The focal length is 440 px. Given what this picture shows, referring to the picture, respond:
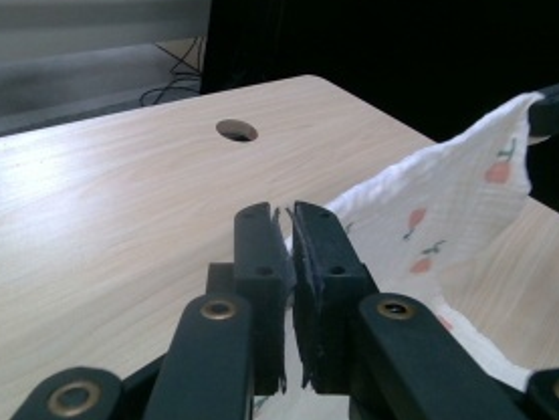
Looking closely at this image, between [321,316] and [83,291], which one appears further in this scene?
[83,291]

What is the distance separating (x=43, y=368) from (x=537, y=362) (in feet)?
1.157

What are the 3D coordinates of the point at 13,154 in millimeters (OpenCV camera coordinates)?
(-239, -50, 370)

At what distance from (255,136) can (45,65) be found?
5.323ft

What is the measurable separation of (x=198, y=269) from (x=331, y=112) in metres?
0.360

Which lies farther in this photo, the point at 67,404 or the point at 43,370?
the point at 43,370

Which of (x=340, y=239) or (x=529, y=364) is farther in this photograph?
(x=529, y=364)

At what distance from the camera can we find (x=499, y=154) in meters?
0.253

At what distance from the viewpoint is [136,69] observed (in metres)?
1.914

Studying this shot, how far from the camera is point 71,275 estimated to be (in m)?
0.293

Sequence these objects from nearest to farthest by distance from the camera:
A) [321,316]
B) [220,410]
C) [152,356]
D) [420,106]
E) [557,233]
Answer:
[220,410] < [321,316] < [152,356] < [557,233] < [420,106]

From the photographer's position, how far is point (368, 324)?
6.8 cm

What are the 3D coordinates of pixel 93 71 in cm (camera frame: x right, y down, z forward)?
(-79.5, -59.3, 179.9)

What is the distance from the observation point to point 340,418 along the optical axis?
0.877ft

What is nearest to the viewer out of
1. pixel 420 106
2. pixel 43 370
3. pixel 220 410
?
pixel 220 410

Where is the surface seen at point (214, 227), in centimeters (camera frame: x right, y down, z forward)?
(-5.6, 1.5, 37.0)

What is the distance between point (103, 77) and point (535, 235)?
1740 millimetres

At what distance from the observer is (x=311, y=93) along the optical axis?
2.107 ft

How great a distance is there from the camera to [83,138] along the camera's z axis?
0.416 metres

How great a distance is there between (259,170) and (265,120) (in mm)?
112

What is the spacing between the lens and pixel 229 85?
152.5 centimetres

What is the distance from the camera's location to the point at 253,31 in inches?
55.79
